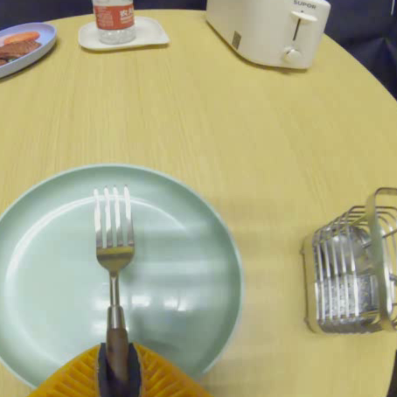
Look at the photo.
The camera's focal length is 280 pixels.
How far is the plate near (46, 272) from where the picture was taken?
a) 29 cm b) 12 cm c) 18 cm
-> c)
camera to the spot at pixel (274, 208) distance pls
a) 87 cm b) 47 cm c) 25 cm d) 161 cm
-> c)
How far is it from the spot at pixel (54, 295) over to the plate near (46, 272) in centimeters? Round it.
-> 2 cm
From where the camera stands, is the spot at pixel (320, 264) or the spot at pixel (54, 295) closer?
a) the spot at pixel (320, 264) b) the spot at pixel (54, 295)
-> b)
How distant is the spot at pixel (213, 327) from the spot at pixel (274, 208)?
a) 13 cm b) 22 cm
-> a)
